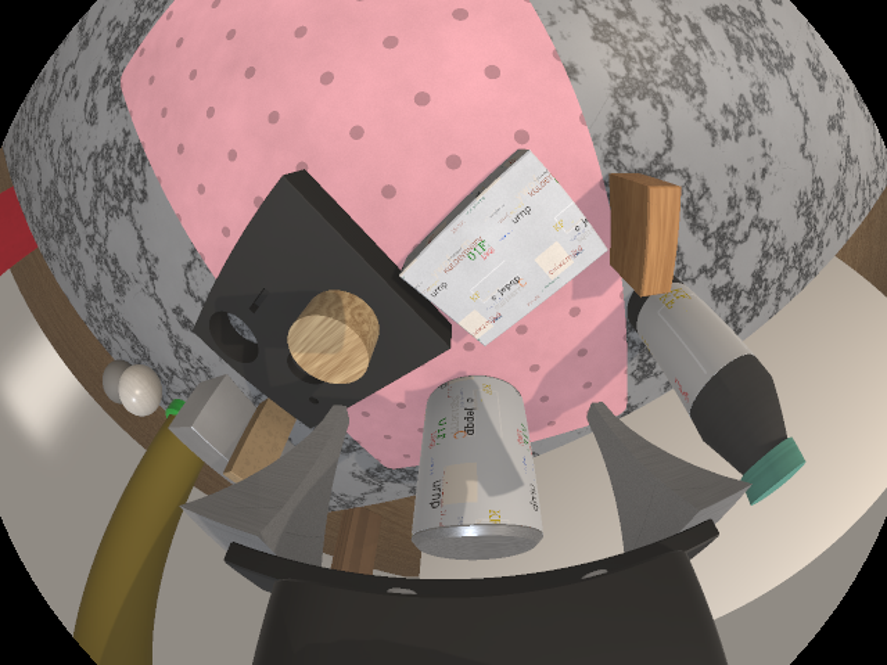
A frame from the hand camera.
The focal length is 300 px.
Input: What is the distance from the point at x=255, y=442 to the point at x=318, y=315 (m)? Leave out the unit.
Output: 0.161
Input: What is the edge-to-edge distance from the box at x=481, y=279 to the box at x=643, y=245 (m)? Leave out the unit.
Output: 0.013
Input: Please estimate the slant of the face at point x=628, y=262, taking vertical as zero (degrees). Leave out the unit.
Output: 0
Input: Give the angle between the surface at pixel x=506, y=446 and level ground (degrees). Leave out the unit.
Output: 90
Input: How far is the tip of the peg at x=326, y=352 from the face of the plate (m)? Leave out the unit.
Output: 0.024
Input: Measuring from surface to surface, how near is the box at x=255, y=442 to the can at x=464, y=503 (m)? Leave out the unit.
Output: 0.131
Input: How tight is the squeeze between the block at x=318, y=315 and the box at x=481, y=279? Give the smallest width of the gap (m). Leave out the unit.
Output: 0.008
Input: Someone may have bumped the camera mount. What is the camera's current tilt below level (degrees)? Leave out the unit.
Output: 54
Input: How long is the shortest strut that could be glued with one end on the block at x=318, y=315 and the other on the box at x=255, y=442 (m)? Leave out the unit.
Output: 0.035
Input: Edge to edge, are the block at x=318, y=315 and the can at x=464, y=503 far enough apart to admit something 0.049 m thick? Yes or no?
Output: No.
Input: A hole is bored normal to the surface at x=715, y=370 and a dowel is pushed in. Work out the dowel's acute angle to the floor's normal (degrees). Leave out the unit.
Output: 89
